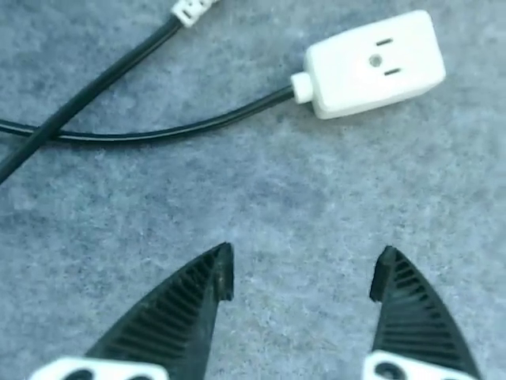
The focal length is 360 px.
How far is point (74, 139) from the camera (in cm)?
14.4
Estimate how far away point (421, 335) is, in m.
0.084
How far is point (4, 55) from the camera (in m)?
0.145
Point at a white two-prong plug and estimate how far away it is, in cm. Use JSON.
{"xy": [375, 65], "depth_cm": 13.4}
